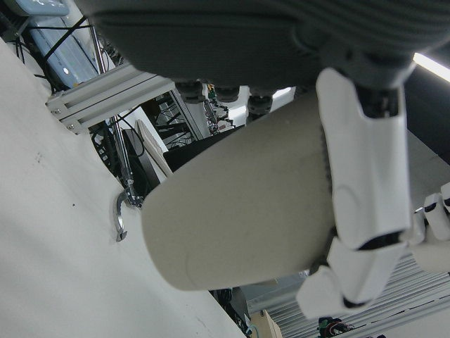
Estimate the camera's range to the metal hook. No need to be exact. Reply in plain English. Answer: The metal hook sits about 554 millimetres away.
